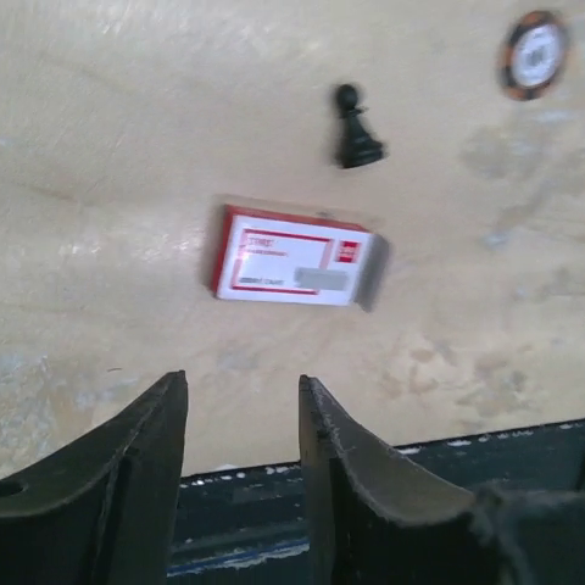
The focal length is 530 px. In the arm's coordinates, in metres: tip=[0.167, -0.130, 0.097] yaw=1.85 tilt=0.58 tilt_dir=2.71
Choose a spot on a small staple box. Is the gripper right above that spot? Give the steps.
Small staple box: pixel (295, 258)
Where the gripper would land: (167, 277)
Error right in the picture ≈ 0.053 m
Error up in the picture ≈ 0.007 m
Picture right, in the arm's axes = (cos(yaw), sin(yaw)) = (cos(1.85), sin(1.85)) = (-0.276, 0.961)
Picture up, in the arm's axes = (-sin(yaw), cos(yaw)) = (-0.961, -0.276)
Move = error right × picture right + error up × picture up = 0.053 × (-0.276, 0.961) + 0.007 × (-0.961, -0.276) = (-0.021, 0.049) m
Target = tip + move = (0.167, -0.130) + (-0.021, 0.049) = (0.146, -0.081) m
Length of the move = √((-0.021)² + 0.049²) = 0.053 m
Lined up (within 0.02 m)? 0.053 ≥ 0.02, so no
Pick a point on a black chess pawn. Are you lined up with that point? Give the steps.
Black chess pawn: pixel (360, 151)
Where the gripper would land: (167, 277)
Error right in the picture ≈ 0.078 m
Error up in the picture ≈ 0.051 m
Picture right, in the arm's axes = (cos(yaw), sin(yaw)) = (cos(1.85), sin(1.85)) = (-0.276, 0.961)
Picture up, in the arm's axes = (-sin(yaw), cos(yaw)) = (-0.961, -0.276)
Move = error right × picture right + error up × picture up = 0.078 × (-0.276, 0.961) + 0.051 × (-0.961, -0.276) = (-0.071, 0.061) m
Target = tip + move = (0.167, -0.130) + (-0.071, 0.061) = (0.096, -0.069) m
Length of the move = √((-0.071)² + 0.061²) = 0.094 m
Lined up (within 0.02 m)? 0.094 ≥ 0.02, so no
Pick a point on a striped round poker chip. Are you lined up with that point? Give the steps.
Striped round poker chip: pixel (533, 57)
Where the gripper would land: (167, 277)
Error right in the picture ≈ 0.181 m
Error up in the picture ≈ 0.090 m
Picture right, in the arm's axes = (cos(yaw), sin(yaw)) = (cos(1.85), sin(1.85)) = (-0.276, 0.961)
Picture up, in the arm's axes = (-sin(yaw), cos(yaw)) = (-0.961, -0.276)
Move = error right × picture right + error up × picture up = 0.181 × (-0.276, 0.961) + 0.090 × (-0.961, -0.276) = (-0.136, 0.149) m
Target = tip + move = (0.167, -0.130) + (-0.136, 0.149) = (0.031, 0.019) m
Length of the move = √((-0.136)² + 0.149²) = 0.202 m
Lined up (within 0.02 m)? 0.202 ≥ 0.02, so no
